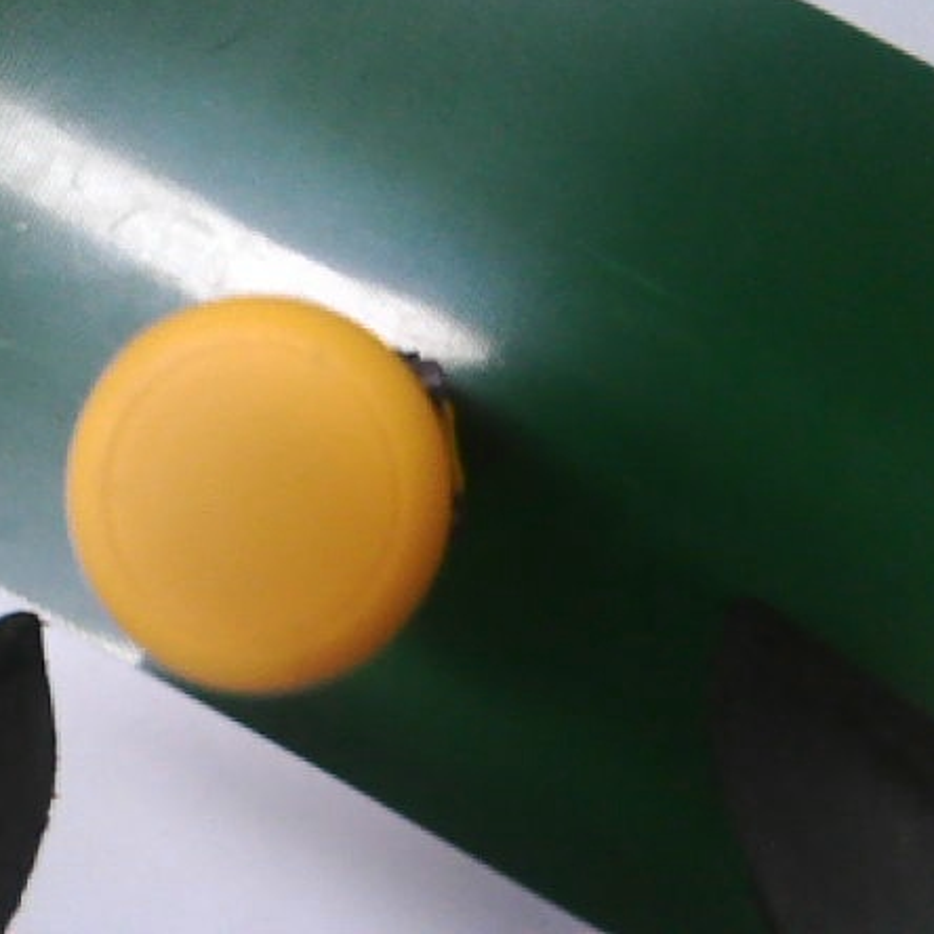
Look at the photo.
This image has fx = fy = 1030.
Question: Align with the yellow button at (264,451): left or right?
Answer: Left.

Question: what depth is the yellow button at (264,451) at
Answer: 95 millimeters.

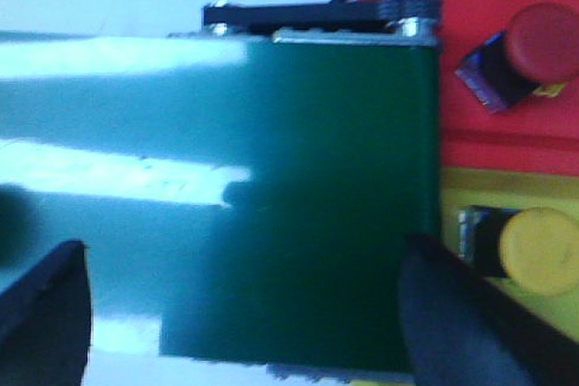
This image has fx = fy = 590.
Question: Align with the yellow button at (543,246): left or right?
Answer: Right.

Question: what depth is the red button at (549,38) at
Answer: 266 millimeters.

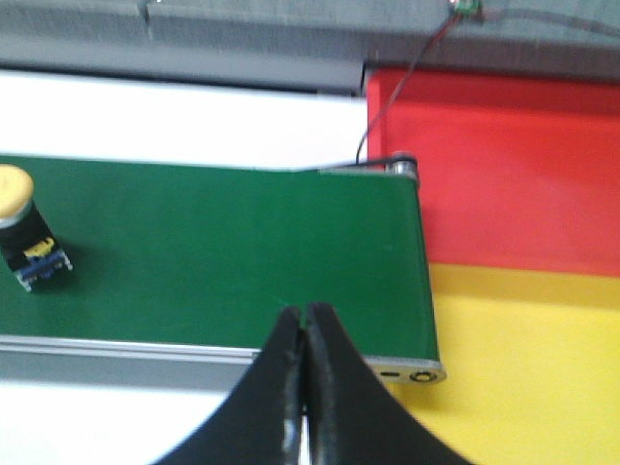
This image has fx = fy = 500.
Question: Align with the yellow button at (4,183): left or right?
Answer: Left.

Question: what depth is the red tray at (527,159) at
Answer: 502 millimeters.

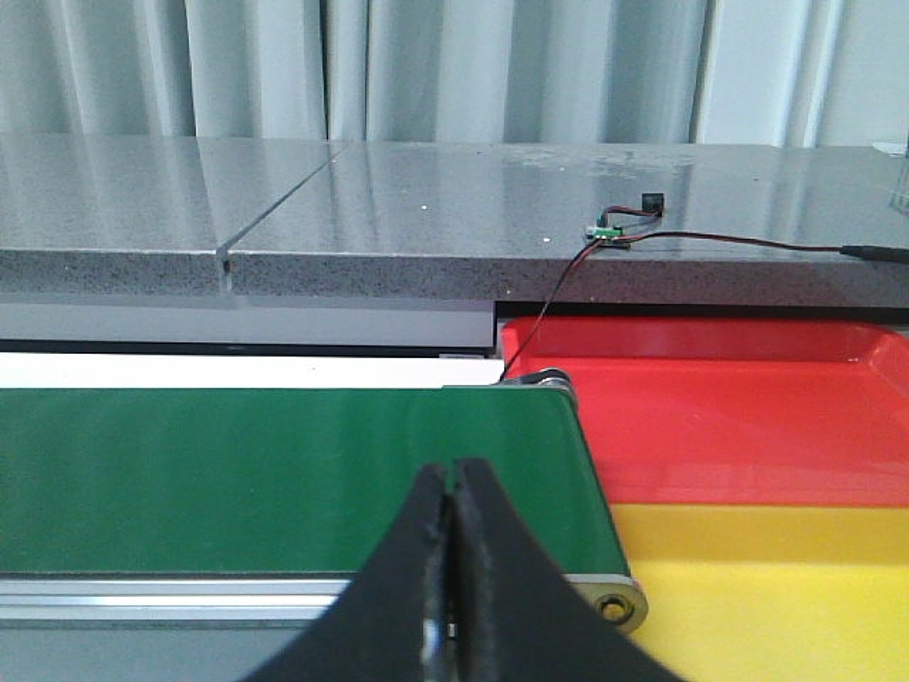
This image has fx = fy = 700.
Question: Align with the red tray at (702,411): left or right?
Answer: Right.

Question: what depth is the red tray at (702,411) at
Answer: 520 millimeters.

